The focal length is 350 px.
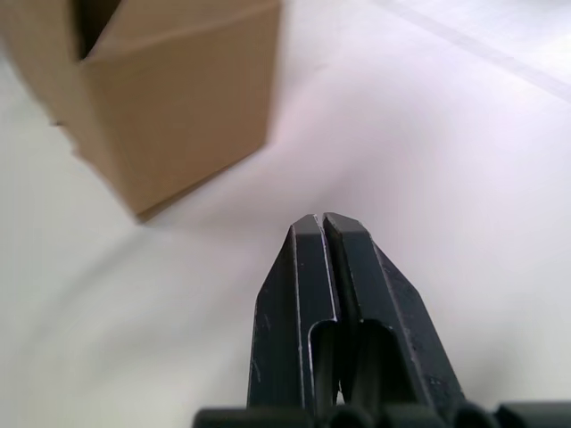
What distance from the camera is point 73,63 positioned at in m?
0.089

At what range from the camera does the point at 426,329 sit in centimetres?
6.1

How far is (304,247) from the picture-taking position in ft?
0.243

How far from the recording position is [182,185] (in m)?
0.140

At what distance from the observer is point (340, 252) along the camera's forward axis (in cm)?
7.3

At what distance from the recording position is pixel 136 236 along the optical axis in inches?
5.42

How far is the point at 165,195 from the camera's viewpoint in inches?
5.41

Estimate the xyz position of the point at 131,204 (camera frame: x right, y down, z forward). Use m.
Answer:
(-0.058, -0.003, 0.130)

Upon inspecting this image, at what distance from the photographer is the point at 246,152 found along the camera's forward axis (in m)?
0.159

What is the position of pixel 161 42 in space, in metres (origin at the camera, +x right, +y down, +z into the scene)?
(-0.034, -0.046, 0.094)

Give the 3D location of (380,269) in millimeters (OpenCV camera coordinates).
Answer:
(18, 11, 69)

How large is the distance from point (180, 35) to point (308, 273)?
3.00 inches

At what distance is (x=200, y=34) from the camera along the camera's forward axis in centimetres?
10.2

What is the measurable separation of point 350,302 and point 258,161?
0.112 metres
